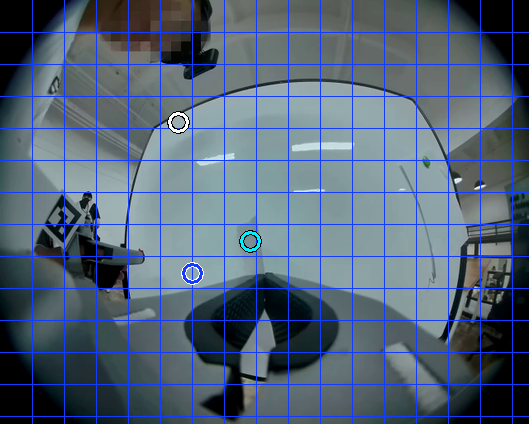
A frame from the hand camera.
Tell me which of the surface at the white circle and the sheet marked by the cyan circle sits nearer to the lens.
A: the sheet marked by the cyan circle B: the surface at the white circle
A: the sheet marked by the cyan circle
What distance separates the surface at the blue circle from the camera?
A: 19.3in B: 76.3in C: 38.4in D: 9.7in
D: 9.7in
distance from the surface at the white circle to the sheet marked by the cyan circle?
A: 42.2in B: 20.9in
B: 20.9in
